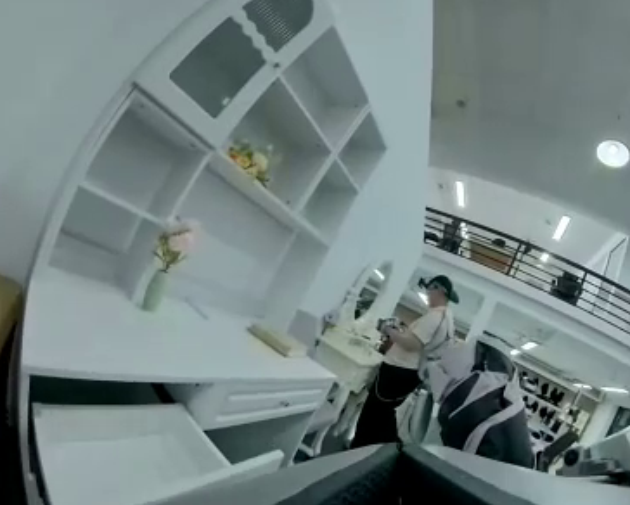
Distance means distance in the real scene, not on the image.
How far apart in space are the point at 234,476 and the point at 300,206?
1.031 metres

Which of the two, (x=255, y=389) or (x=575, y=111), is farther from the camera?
(x=575, y=111)

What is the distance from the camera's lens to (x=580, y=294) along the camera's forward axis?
361.0cm

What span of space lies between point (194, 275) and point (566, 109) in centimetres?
566.8

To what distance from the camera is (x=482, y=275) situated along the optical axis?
4716mm

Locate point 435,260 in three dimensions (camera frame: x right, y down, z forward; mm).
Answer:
(2606, 90, 5370)

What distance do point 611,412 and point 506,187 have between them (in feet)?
19.927

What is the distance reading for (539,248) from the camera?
4480 mm

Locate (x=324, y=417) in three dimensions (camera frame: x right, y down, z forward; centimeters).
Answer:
(0.8, 100.7, 142.3)

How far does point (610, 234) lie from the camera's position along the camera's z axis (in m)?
3.763

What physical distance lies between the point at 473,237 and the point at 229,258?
18.859 ft

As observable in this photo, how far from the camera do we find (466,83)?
417.9 cm

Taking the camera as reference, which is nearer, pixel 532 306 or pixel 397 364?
pixel 397 364

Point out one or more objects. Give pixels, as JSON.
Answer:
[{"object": "open drawer", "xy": [102, 448]}]

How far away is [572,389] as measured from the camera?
3.290 metres

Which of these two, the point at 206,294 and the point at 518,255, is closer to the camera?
the point at 206,294

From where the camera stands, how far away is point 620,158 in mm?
2601

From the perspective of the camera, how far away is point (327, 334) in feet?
6.943
